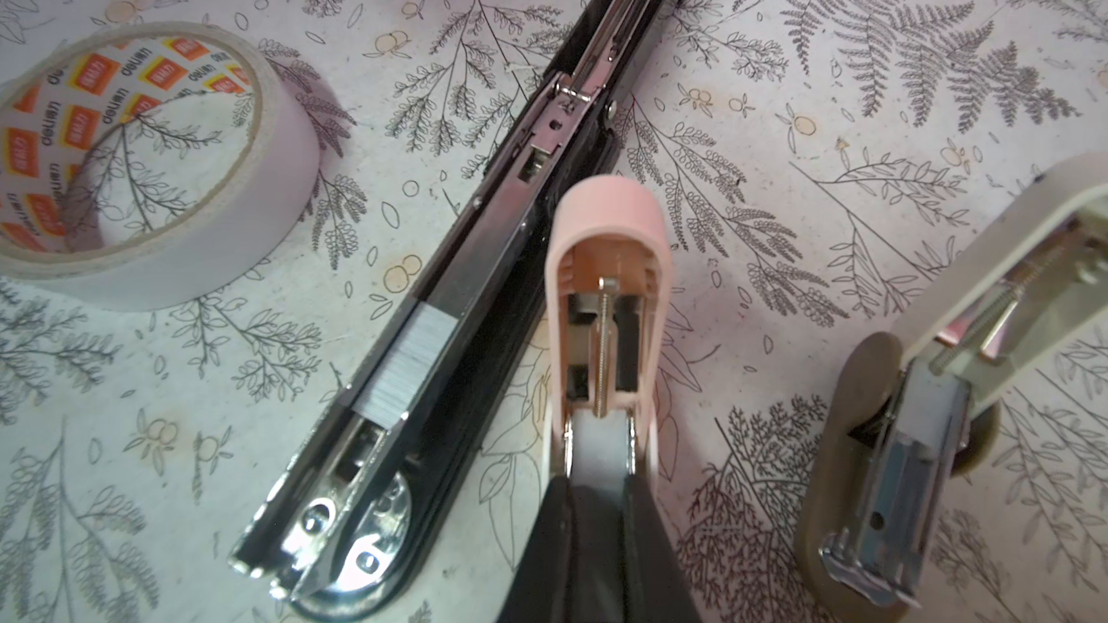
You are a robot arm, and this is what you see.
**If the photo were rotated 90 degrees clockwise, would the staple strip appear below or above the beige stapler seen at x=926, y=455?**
above

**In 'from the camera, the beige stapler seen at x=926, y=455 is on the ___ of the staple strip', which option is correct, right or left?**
right

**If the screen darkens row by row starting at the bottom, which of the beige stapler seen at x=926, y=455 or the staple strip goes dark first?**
the beige stapler

